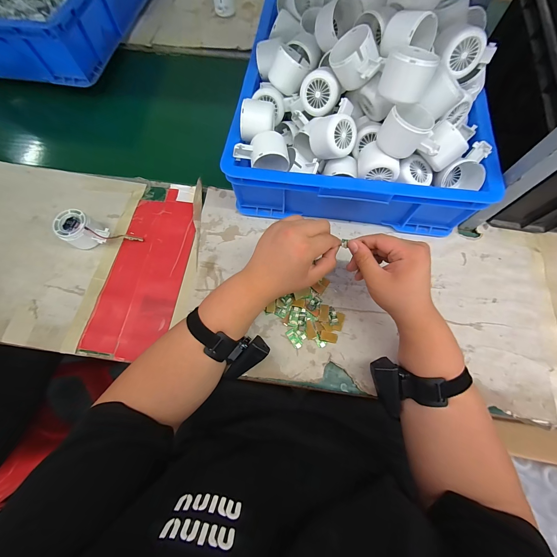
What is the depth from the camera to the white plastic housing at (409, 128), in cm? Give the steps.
Edges: (420, 106), (390, 156)
Real size parallel to the image plane ≈ 7.9 cm
Apparent size = √((420 − 390)² + (156 − 106)²) = 58 px
Focal length ≈ 250 px
Distance = focal length × real size / apparent size = 250 × 7.9 / 58 = 34.1 cm
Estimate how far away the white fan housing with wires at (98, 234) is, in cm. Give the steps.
Edges: (67, 209), (142, 242)
Real size parallel to the image plane ≈ 14.5 cm
Apparent size = √((142 − 67)² + (242 − 209)²) = 82 px
Distance = focal length × real size / apparent size = 250 × 14.5 / 82 = 44.2 cm
